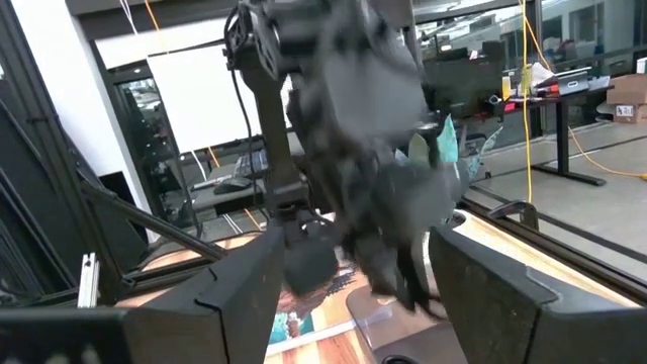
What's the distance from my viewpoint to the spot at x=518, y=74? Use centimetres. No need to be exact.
266 centimetres
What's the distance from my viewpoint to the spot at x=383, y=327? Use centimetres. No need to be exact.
41 centimetres
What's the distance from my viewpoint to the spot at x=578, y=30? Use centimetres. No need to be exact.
365 centimetres
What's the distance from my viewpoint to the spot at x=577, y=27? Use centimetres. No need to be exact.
364 centimetres
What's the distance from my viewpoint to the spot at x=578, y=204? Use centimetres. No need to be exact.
228 centimetres
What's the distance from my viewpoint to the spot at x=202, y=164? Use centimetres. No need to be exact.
301 centimetres
